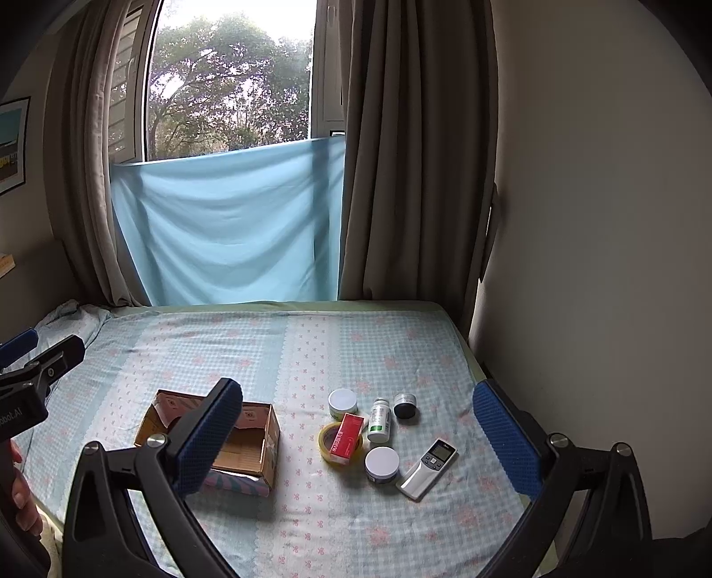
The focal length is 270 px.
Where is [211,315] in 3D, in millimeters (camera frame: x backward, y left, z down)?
(-896, 521, 64)

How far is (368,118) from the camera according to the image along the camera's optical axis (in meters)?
0.749

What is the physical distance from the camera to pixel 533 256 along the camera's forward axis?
0.716 m

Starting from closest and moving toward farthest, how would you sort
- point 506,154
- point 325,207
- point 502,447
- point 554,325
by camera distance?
point 502,447 → point 554,325 → point 506,154 → point 325,207

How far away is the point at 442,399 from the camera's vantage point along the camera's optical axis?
64.5 cm

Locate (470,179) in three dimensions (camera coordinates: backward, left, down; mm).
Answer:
(-858, -418, -428)

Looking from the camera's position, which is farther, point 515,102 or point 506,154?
point 506,154

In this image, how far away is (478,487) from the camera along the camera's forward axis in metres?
0.421

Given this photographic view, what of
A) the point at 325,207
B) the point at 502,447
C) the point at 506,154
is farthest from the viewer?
the point at 325,207

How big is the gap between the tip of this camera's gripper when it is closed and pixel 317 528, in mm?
460

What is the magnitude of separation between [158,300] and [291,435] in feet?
3.619

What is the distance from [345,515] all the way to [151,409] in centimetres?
47.0

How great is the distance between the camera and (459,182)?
0.884 metres

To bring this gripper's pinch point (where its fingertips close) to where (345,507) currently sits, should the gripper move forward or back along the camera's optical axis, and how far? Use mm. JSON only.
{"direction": "forward", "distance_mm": 278}

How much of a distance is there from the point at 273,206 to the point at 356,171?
376 mm

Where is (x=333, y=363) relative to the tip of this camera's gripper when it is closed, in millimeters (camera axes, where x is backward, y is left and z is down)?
(-619, 60, 150)

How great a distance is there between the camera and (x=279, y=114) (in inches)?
34.25

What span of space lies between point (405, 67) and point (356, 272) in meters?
0.798

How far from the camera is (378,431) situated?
1.748ft

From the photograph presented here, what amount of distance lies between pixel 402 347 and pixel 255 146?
94.0 centimetres

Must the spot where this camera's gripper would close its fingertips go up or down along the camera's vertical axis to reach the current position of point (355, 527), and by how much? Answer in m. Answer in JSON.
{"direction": "down", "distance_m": 0.388}

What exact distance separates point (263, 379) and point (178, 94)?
1.219m

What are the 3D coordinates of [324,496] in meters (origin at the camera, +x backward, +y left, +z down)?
(-0.426, 0.059, 0.390)

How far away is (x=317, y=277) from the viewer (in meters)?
1.194

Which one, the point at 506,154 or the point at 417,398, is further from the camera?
the point at 506,154

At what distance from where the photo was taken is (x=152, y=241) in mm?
1014
